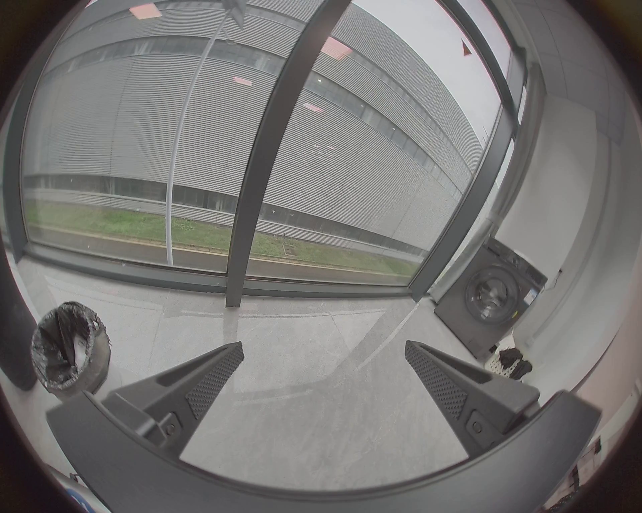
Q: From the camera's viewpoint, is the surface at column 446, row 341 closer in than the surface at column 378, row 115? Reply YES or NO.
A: NO
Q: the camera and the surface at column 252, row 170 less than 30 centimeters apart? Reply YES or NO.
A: NO
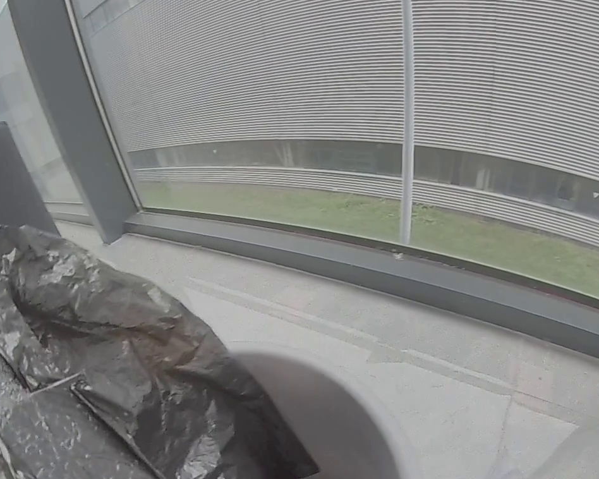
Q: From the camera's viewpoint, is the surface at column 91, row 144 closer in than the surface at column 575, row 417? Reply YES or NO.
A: NO
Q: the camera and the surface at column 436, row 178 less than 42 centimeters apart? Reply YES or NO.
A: NO
